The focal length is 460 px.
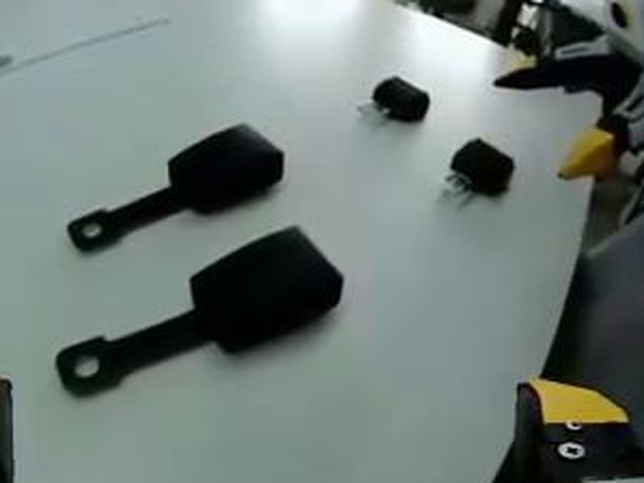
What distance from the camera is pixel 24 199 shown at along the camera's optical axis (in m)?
0.275

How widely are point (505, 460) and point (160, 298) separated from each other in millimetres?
216

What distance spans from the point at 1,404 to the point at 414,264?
0.862ft

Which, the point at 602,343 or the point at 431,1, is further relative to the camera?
the point at 431,1

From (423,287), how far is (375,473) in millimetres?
128

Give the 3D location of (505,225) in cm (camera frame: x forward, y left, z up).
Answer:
(35.4, -15.1, 0.9)

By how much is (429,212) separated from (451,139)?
125mm

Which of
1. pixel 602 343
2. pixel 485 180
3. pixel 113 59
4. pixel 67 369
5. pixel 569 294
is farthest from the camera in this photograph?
pixel 113 59

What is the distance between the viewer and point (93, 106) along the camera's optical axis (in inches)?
14.54

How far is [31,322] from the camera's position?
215mm

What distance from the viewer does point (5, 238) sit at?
0.247 m

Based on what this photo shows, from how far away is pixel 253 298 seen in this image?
230 millimetres

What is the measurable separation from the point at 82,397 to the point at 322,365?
12.5 centimetres

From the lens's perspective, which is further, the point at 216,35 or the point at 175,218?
the point at 216,35

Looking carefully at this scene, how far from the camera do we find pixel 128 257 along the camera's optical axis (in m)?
0.263

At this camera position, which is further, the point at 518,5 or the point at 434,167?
the point at 518,5

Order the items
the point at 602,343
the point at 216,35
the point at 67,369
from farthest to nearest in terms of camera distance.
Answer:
the point at 216,35 → the point at 602,343 → the point at 67,369

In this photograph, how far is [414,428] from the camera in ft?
0.736

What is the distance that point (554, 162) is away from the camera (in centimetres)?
44.5

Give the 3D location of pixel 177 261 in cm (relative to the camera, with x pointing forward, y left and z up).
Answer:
(27.0, 8.8, -1.4)

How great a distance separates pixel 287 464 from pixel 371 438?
0.044 m

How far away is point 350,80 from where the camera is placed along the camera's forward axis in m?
0.491

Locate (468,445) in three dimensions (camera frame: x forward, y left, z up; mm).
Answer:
(220, -80, -111)
